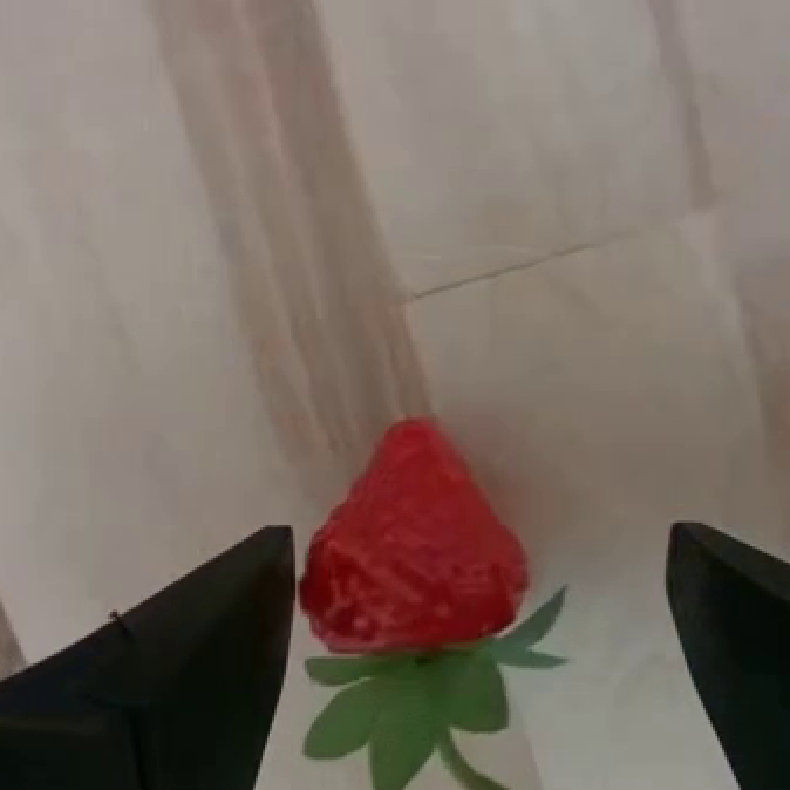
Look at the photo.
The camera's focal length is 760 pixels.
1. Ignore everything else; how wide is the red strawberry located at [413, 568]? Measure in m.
0.030
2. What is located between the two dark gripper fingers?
A red strawberry with green leaves
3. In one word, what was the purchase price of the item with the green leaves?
Unknown
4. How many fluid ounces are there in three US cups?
24 fluid ounces
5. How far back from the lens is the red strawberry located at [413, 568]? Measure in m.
0.099
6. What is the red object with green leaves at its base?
It appears to be a strawberry, possibly an artificial one.
